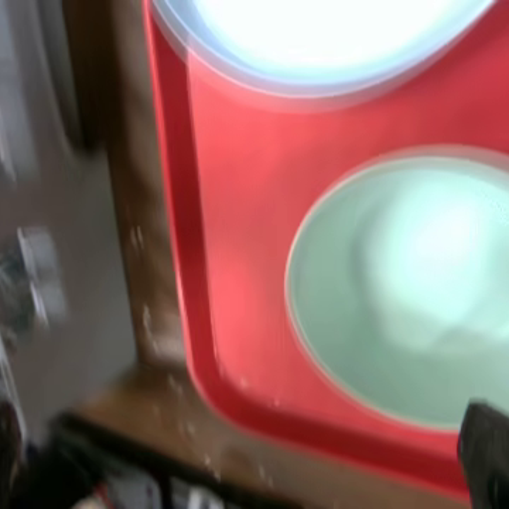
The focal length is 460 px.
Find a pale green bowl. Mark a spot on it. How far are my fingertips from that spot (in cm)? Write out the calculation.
Where the fingertips would meet: pixel (237, 422), depth ≈ 9.5 cm
Pale green bowl: pixel (455, 273), depth ≈ 21.6 cm
Ahead = object depth − fingertip depth = 21.6 − 9.5 = 12.1 cm
Right of the fingertips ≈ 10.3 cm
Down from the fingertips ≈ -2.5 cm
Straight-line distance = √(ahead² + right² + down²) = √(12.1² + 10.3² + (-2.5)²) = 16.1 cm
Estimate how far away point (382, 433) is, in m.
0.27
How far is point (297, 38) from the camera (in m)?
0.22
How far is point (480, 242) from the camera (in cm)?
20.7
